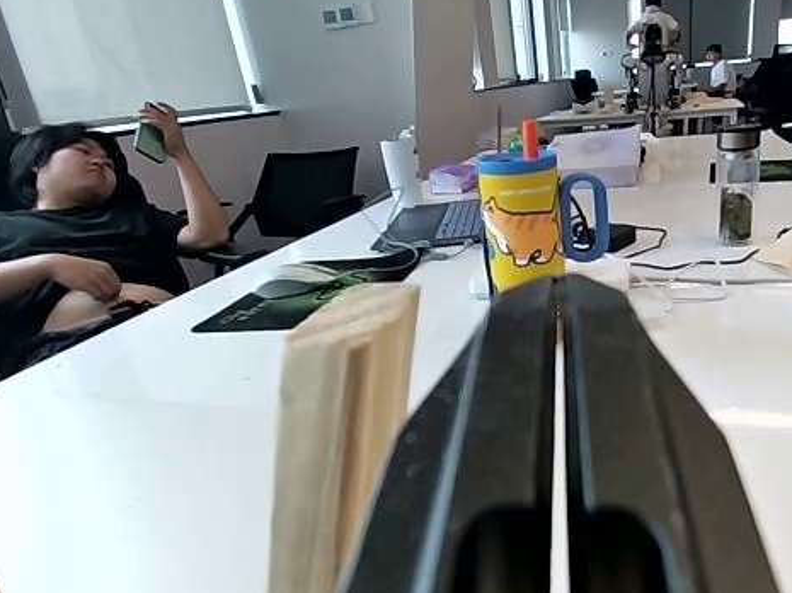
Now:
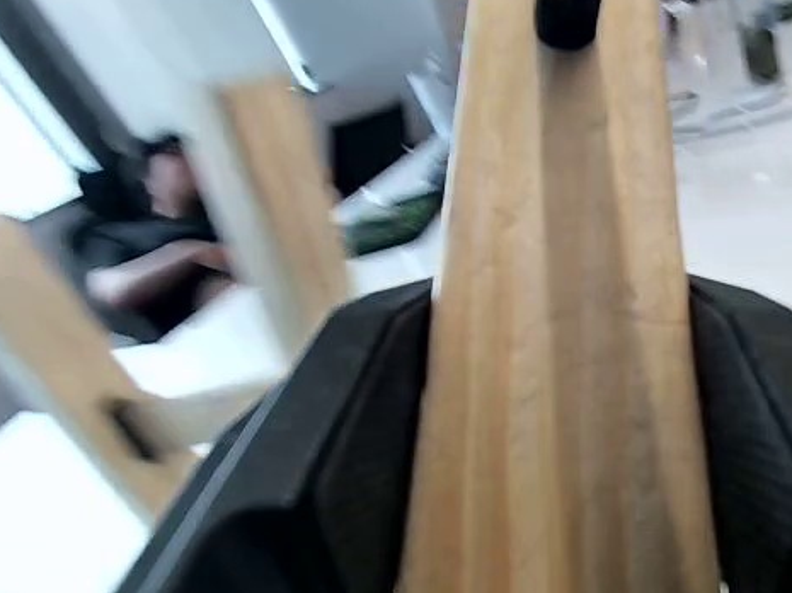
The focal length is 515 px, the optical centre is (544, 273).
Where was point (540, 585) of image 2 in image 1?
out of view
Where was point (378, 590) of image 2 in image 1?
on the gripper
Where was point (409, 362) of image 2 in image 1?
on the gripper
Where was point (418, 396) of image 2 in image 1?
on the gripper
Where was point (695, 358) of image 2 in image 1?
on the gripper
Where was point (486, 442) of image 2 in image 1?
out of view
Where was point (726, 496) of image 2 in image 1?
on the gripper
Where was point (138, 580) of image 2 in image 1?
on the gripper
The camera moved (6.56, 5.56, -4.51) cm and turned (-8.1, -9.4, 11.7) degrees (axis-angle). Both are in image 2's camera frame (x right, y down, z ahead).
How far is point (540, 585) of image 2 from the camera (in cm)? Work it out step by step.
Same point in image 1: out of view, so can't triangulate
Depth by eye ≈ 6.8 cm
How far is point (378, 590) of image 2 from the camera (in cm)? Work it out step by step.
Same point in image 1: it moves with the camera, so can't triangulate
Depth by eye ≈ 6.6 cm
